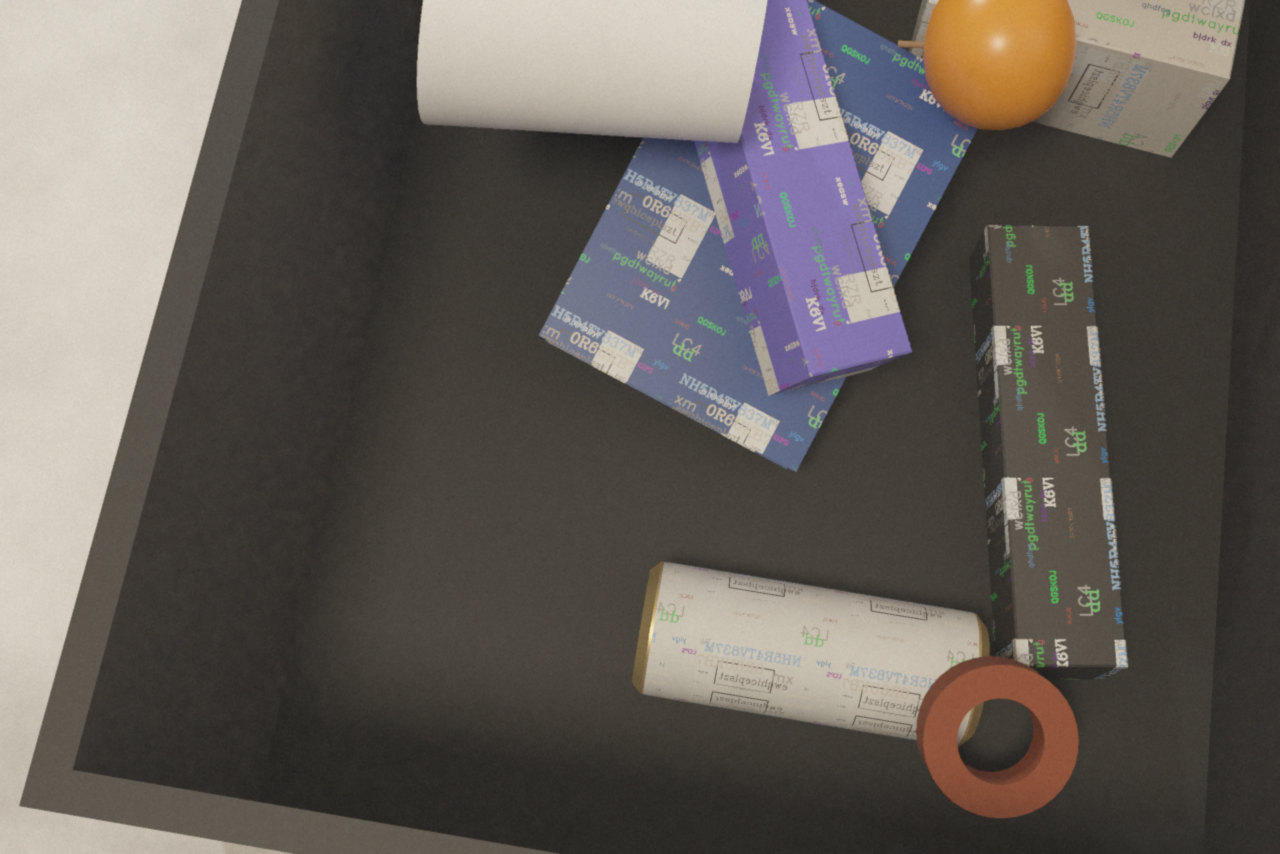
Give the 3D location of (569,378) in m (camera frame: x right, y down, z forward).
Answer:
(-0.031, -0.021, 0.675)

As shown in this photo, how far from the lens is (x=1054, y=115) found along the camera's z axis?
0.704 metres

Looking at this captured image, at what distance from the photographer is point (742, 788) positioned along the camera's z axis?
2.048ft

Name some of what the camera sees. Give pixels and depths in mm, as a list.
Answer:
- box (1046, 453): 630 mm
- can (798, 650): 588 mm

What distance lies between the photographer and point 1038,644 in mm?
606

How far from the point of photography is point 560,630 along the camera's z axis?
2.107 feet

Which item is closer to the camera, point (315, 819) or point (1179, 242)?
point (315, 819)

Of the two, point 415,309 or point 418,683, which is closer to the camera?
point 418,683

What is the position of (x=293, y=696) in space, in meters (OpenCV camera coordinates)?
(-0.142, 0.110, 0.632)

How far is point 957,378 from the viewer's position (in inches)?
26.66

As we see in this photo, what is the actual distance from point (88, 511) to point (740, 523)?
27.7 centimetres

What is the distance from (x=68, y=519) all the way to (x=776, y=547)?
0.986 feet

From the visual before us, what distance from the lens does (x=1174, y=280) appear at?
69.2 cm

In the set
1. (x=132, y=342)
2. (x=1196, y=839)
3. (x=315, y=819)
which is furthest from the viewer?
(x=132, y=342)

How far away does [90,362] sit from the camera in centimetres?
67.7

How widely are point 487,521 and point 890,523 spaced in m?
0.171

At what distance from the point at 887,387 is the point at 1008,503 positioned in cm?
8.2

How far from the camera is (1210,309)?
689 millimetres
